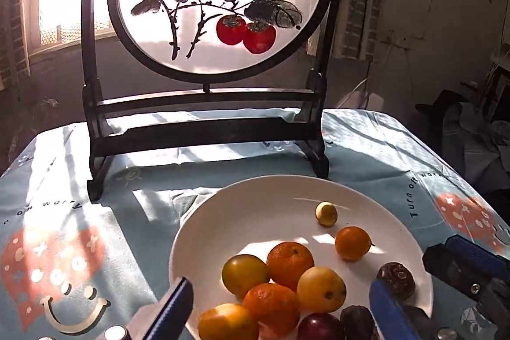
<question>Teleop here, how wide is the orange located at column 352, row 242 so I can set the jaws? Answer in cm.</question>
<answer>Roughly 3.6 cm.</answer>
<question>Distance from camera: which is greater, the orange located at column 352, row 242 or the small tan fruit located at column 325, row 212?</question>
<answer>It would be the small tan fruit.</answer>
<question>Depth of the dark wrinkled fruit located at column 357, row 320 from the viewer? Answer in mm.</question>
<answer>Close to 188 mm.</answer>
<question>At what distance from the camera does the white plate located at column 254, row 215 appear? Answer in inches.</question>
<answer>Close to 12.2 in.</answer>
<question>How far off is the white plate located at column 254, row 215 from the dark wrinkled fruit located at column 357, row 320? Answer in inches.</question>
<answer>Best guess: 6.7 in.</answer>
